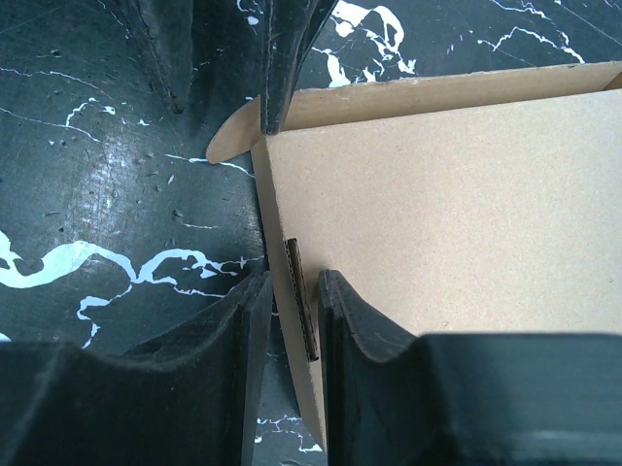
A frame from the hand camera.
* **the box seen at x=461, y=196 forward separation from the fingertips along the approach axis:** 1.3 in
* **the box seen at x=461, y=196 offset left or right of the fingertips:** 2.9 in to the right
